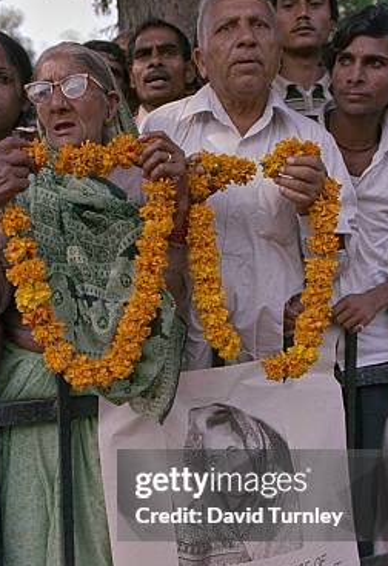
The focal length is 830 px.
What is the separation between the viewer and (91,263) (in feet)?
6.89

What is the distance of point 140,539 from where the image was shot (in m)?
2.16

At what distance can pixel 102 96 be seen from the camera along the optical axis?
213cm

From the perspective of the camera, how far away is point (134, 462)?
2161 millimetres

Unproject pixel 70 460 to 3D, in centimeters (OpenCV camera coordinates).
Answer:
(-33, 47, 220)

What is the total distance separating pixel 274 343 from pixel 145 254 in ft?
1.51

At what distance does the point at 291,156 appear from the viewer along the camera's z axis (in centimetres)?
217

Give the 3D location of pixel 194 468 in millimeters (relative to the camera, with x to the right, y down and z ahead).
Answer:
(2, 489, 2174)

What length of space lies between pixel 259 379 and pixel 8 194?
0.81 m

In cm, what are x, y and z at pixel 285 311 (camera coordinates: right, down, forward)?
(25, 8, 227)

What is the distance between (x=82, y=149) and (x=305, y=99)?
70 centimetres

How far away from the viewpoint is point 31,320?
203 cm

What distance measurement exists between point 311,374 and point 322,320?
0.58 feet

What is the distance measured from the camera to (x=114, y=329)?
2.07m

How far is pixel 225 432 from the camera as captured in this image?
87.0 inches

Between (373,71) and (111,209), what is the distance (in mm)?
854

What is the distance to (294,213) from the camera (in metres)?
2.26

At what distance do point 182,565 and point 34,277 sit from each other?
2.84ft
